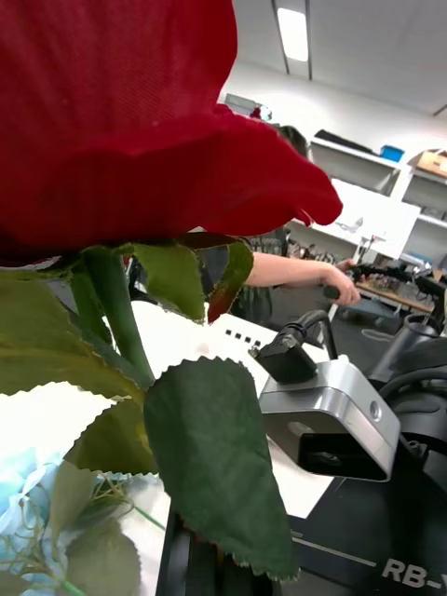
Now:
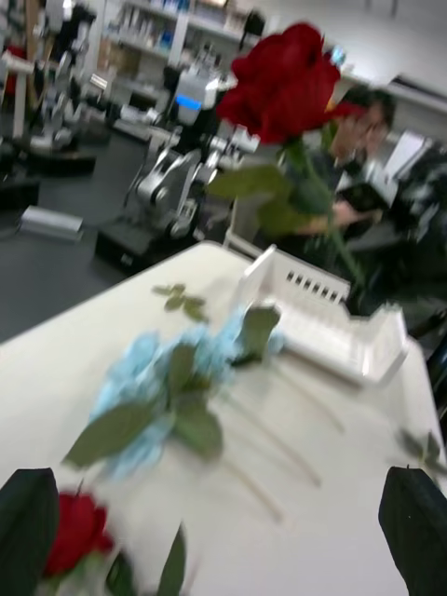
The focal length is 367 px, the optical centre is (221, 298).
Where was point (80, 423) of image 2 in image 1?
out of view
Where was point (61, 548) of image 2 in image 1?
out of view
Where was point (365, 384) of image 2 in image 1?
hidden
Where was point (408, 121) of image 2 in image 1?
[335, 168]
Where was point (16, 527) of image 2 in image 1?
on the gripper
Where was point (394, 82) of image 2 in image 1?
[318, 135]
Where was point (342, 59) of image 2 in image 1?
[269, 115]
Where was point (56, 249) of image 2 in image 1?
out of view
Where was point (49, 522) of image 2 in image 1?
on the gripper
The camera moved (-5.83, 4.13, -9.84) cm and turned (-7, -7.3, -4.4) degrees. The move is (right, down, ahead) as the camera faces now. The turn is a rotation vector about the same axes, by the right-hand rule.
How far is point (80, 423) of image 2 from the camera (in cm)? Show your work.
Match in image 1: out of view, so can't triangulate
Depth by eye ~ 47.8 cm
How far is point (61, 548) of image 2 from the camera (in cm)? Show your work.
Match in image 1: out of view, so can't triangulate
Depth by eye ~ 30.9 cm
